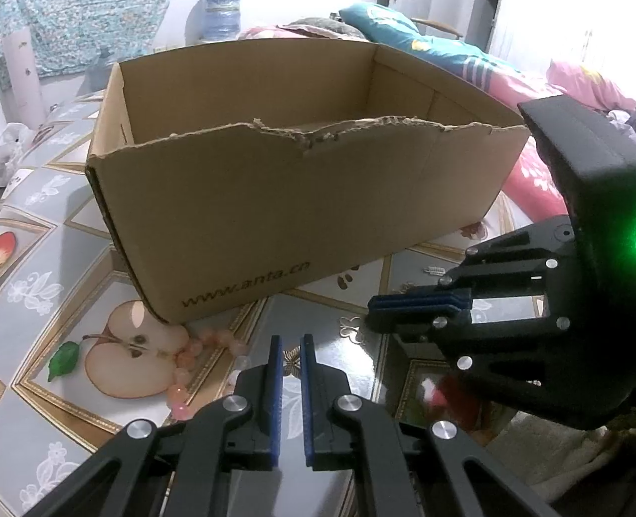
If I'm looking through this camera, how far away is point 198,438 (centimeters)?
6.1 centimetres
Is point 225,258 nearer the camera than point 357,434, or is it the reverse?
point 357,434
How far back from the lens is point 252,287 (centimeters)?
17.3 centimetres
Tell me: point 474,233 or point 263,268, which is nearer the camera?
point 263,268
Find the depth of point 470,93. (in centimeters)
23.6 centimetres
